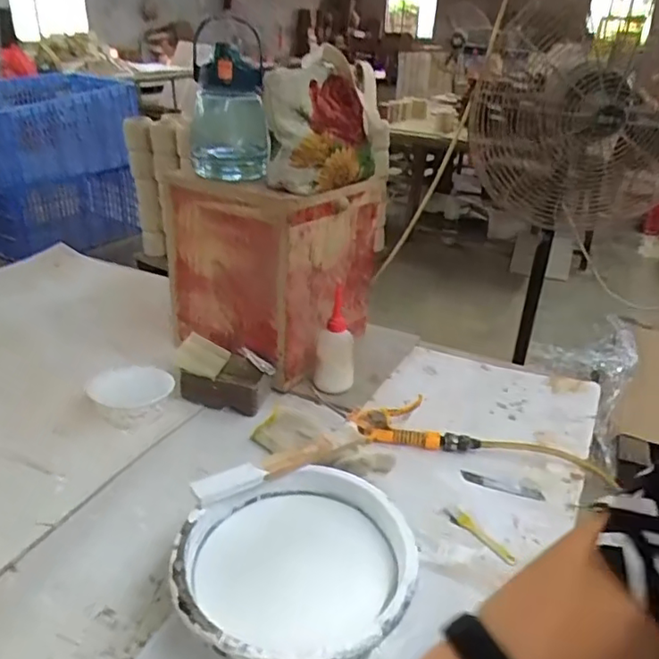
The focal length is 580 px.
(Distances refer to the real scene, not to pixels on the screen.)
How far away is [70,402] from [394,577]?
54.5 centimetres

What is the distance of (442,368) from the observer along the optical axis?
103.2 cm

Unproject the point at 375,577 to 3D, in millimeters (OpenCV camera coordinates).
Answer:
(44, 238, 564)

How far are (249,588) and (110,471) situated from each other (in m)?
0.276

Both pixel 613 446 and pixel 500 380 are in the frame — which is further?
pixel 613 446

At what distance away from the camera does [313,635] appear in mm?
529

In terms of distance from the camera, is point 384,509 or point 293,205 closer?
point 384,509

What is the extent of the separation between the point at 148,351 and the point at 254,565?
62.9 centimetres

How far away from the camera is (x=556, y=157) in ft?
4.623

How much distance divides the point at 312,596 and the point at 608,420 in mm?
1591

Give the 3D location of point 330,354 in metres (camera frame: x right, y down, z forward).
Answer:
(0.002, 0.040, 0.913)

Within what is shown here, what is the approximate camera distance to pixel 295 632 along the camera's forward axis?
1.742 ft

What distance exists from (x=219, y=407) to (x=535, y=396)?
1.649 ft

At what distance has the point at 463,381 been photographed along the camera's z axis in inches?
38.86

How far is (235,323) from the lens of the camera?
0.926 metres

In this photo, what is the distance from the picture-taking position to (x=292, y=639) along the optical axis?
1.730 feet

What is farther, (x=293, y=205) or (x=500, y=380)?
(x=500, y=380)

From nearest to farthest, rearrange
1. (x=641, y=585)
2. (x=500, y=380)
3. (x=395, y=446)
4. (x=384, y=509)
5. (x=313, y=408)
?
(x=641, y=585) < (x=384, y=509) < (x=395, y=446) < (x=313, y=408) < (x=500, y=380)

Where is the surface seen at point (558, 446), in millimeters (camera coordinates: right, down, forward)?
(321, 163, 824)

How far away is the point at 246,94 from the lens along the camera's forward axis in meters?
0.869

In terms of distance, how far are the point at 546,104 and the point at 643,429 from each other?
1.159 meters

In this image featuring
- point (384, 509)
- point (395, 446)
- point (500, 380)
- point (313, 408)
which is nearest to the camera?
point (384, 509)

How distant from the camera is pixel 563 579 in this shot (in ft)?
1.041
